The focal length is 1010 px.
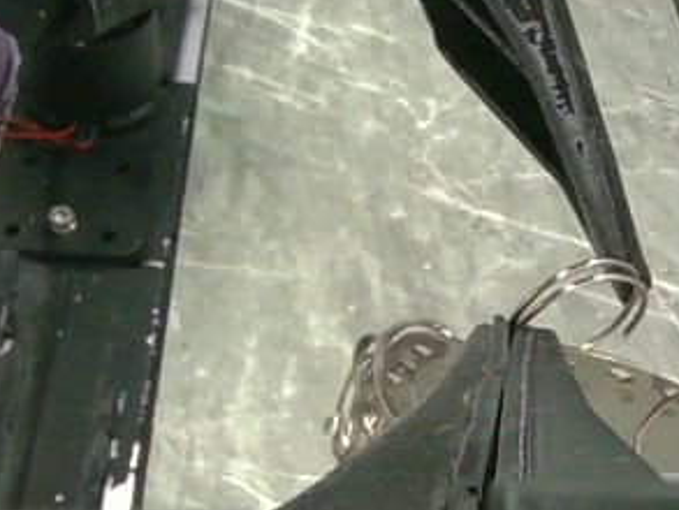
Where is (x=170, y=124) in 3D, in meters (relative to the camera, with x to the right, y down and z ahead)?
(-0.081, -0.066, 0.532)

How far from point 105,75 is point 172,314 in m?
0.113

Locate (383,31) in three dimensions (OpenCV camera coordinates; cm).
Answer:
(2.8, -13.1, 59.4)

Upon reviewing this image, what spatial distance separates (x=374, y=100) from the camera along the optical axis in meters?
0.560

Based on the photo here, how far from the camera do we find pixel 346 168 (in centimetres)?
53.3

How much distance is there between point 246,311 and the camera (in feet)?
1.570

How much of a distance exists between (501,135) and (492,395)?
0.455 m

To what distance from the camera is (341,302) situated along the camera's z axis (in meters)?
0.485

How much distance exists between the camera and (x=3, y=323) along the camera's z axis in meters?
0.462

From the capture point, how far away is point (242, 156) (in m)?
0.531

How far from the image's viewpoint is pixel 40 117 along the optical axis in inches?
20.04

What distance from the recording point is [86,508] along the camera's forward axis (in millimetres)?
421

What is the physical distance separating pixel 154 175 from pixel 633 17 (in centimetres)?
31.9

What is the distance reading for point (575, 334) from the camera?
48.2 cm

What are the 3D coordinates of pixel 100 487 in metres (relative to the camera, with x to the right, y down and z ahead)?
(-0.090, 0.091, 0.427)

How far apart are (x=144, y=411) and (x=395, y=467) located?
0.366 metres

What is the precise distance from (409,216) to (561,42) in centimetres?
37.1
